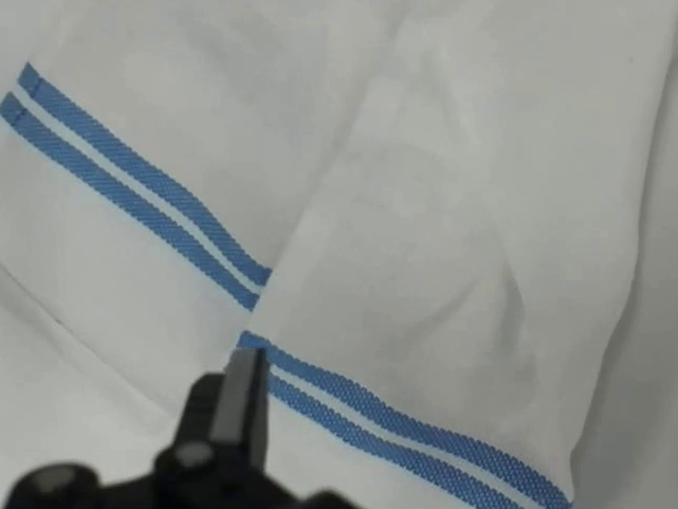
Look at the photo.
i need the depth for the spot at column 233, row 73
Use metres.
The spot at column 233, row 73 appears at a camera distance of 0.28 m.
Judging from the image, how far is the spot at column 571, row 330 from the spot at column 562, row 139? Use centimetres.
Between the spot at column 571, row 330 and the spot at column 562, row 139, the distance is 6 cm.
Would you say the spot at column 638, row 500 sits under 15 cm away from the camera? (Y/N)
N
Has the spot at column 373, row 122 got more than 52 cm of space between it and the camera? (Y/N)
N
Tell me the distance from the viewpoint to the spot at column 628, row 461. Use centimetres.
Looking through the camera, the spot at column 628, row 461 is about 29 cm away.
